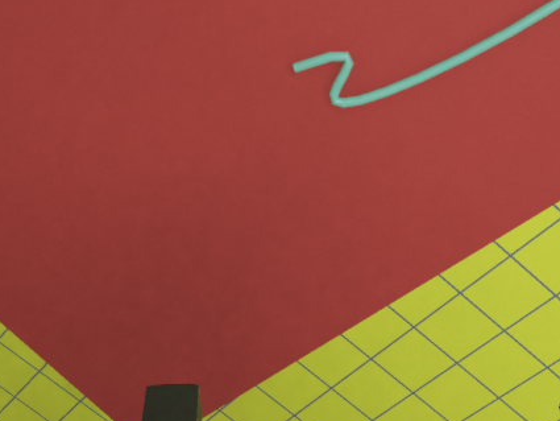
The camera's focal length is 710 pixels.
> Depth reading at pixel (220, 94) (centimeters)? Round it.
Approx. 27 centimeters.
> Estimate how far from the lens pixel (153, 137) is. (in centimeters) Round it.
Approx. 29 centimeters.
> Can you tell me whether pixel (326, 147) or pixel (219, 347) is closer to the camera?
Pixel (326, 147).
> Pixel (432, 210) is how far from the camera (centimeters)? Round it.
Approx. 29 centimeters.
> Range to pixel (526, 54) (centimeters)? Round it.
Approx. 25 centimeters.
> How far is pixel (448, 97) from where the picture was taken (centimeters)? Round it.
Approx. 26 centimeters.
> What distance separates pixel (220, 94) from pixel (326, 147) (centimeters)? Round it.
Approx. 5 centimeters.
